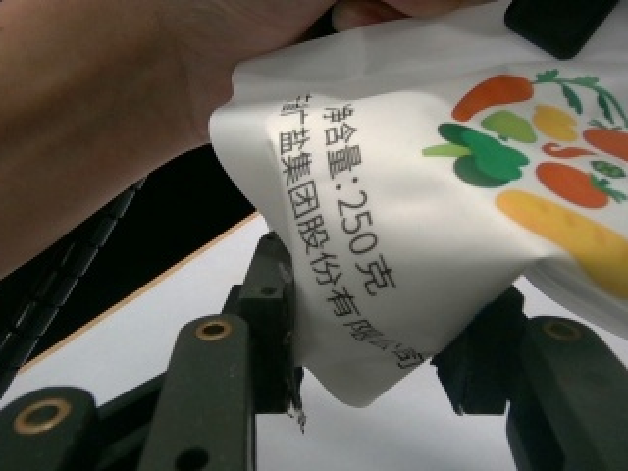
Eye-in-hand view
the bag near [371, 324] observed depth ... 0.077 meters
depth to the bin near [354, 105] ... no bin in this image
d(the point at [417, 161], the point at [385, 373]) ... 0.044 meters
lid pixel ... lid not found
the point at [501, 260] depth estimate ... 0.065 meters
